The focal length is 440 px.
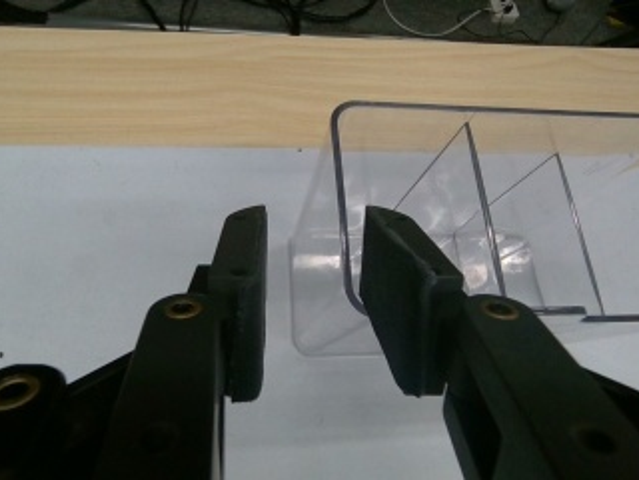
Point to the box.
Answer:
(484,211)

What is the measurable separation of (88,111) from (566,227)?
0.907 ft

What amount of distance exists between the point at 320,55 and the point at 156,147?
5.05 inches

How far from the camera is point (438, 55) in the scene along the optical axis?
30.1 centimetres

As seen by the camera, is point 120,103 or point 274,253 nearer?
point 274,253

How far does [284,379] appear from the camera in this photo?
19.4cm

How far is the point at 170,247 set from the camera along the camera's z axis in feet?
0.672

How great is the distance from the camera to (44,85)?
244 mm

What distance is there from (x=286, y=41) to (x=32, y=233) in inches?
7.58

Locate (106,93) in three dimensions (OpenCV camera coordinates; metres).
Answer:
(-0.127, -0.088, 0.249)

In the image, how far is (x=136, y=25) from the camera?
1.059 meters

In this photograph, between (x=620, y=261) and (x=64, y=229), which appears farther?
(x=620, y=261)

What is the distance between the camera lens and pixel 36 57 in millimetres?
249

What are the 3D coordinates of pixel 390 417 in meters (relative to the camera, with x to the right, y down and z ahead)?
(0.031, 0.079, 0.196)

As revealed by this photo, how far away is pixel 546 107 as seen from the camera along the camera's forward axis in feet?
0.985

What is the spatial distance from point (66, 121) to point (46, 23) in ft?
3.466

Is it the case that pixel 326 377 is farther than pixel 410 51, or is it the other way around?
pixel 410 51

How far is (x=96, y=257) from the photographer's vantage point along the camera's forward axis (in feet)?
0.646
